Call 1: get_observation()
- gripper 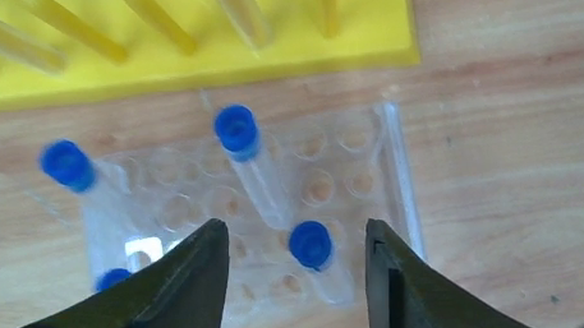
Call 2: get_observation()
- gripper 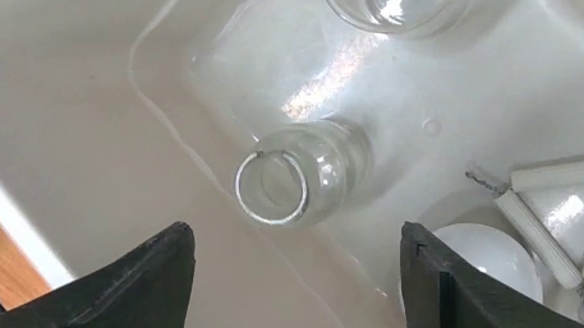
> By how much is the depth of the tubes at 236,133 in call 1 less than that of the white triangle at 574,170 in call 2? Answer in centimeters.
9.1 cm
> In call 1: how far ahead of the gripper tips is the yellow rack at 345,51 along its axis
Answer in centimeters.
11.1 cm
